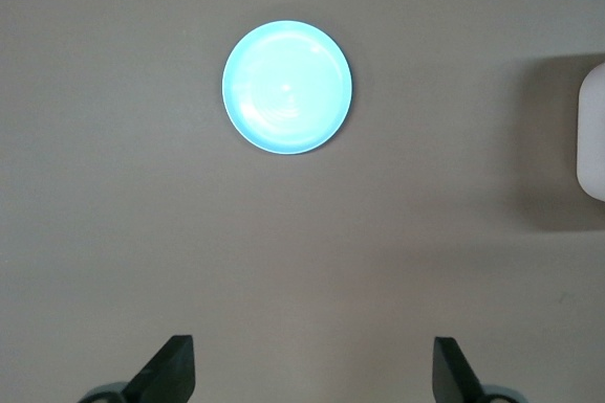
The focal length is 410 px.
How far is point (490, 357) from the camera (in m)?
0.647
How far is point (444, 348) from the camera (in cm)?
13.9
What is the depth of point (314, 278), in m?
0.634
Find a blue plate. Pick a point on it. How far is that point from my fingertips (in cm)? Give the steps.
Where the fingertips would meet: at (313, 359), depth: about 16.4 cm
Blue plate: at (287, 76), depth: about 58.5 cm
Forward = object depth - fingertip depth = 58.5 - 16.4 = 42.1 cm
Right of the fingertips: about -6.3 cm
Down from the fingertips: about -24.9 cm
Straight-line distance = sqrt(forward^2 + right^2 + down^2) = sqrt(42.1^2 + (-6.3)^2 + (-24.9)^2) = 49.3 cm
